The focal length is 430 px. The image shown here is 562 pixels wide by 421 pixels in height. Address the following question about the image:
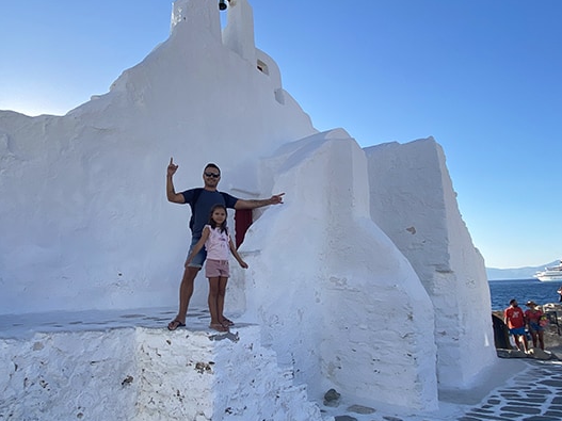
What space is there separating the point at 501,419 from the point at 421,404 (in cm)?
97

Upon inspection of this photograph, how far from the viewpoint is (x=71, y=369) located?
3252 millimetres

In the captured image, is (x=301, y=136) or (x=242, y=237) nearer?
(x=242, y=237)

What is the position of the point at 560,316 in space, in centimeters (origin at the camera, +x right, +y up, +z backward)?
(961, -370, -1568)

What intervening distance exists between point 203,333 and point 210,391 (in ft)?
1.48

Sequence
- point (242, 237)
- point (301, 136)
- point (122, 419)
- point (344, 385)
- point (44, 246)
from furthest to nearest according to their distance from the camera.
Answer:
point (301, 136)
point (242, 237)
point (344, 385)
point (44, 246)
point (122, 419)

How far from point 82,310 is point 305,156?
367 cm

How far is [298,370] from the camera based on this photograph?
212 inches

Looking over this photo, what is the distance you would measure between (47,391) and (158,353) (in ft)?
2.89

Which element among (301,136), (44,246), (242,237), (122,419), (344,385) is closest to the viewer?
(122,419)

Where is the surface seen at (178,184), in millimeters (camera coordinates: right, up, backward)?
(-1499, 364, -6157)

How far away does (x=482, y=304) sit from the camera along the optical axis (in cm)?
895

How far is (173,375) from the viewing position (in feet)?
11.2

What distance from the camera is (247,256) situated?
5015mm

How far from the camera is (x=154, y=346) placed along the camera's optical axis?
11.7ft

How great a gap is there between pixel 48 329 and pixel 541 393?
7059mm

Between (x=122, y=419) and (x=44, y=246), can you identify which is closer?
(x=122, y=419)

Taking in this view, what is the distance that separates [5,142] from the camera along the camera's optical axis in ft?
15.0

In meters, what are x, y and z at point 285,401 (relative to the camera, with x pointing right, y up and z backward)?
(0.03, -1.81, -4.01)

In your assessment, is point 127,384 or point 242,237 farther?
point 242,237

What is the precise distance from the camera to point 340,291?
20.0ft

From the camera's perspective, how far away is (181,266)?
583 centimetres

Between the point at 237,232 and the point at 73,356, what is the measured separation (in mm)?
3924
